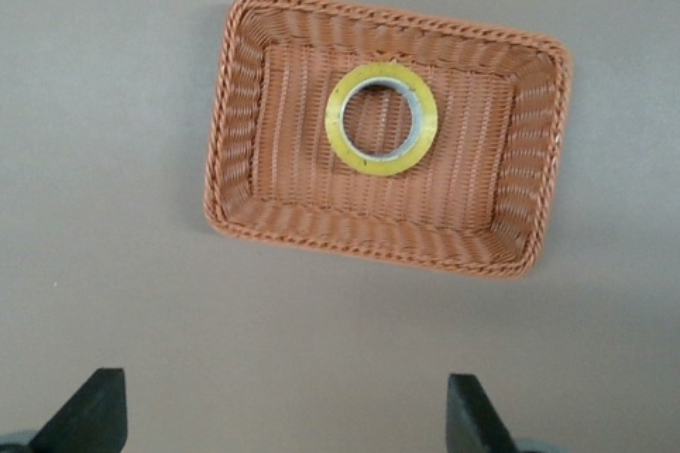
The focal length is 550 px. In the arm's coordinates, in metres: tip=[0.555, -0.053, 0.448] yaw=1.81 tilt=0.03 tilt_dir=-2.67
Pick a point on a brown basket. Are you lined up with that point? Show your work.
Brown basket: pixel (243, 155)
Going straight down, the gripper lands at: (315, 233)
Error right in the image ≈ -0.077 m
Error up in the image ≈ 0.082 m
Image right, in the arm's axes = (cos(yaw), sin(yaw)) = (cos(1.81), sin(1.81)) = (-0.237, 0.972)
Image up, in the arm's axes = (-sin(yaw), cos(yaw)) = (-0.972, -0.237)
Move = error right × image right + error up × image up = -0.077 × (-0.237, 0.972) + 0.082 × (-0.972, -0.237) = (-0.061, -0.094) m
Target = tip + move = (0.555, -0.053) + (-0.061, -0.094) = (0.494, -0.147) m
Distance to move = √((-0.061)² + (-0.094)²) = 0.112 m
Lined up (within 0.02 m)? 0.112 ≥ 0.02, so no
